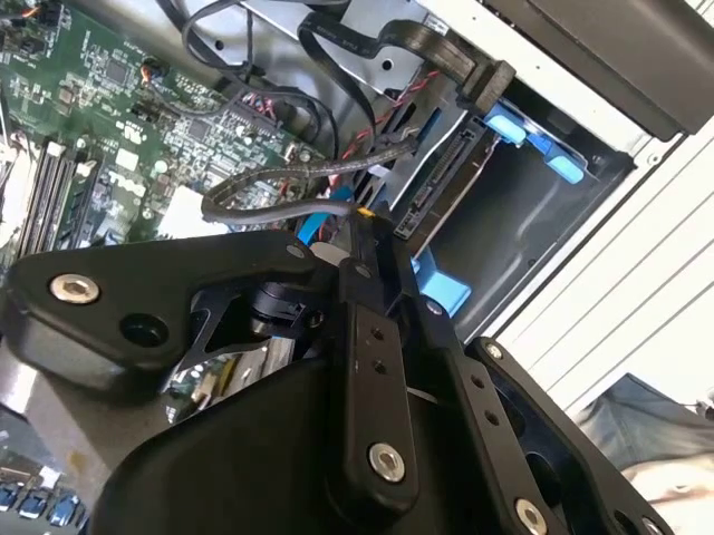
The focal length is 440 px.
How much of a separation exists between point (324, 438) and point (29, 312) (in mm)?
48

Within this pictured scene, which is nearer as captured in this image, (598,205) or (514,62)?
(514,62)

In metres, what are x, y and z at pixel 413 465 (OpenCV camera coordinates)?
(0.009, 0.031, 0.068)

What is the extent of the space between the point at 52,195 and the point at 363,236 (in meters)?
0.271

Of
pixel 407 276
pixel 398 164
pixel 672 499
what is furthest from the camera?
pixel 672 499

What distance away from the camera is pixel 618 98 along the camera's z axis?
0.511 ft

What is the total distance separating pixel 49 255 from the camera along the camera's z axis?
0.072 metres

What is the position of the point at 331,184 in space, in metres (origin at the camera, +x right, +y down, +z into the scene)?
(-0.015, -0.052, 0.284)

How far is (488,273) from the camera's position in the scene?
0.234 m

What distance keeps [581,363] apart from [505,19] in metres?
0.402

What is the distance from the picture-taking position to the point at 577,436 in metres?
0.097

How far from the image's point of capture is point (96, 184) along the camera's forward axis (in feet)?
1.054

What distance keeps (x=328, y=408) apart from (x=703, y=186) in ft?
1.325

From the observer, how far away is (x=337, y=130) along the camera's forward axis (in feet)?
1.028

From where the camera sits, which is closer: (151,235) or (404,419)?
(404,419)

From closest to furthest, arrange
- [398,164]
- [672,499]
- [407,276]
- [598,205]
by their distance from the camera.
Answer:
[407,276] < [598,205] < [398,164] < [672,499]

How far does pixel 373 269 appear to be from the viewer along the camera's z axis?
12.6 cm

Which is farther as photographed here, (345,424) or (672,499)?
(672,499)

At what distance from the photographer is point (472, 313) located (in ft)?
0.752

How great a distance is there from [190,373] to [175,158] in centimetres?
19.8

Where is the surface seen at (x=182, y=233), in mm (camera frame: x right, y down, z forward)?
(-133, -25, 338)

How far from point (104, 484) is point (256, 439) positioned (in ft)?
0.068

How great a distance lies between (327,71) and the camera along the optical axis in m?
0.206
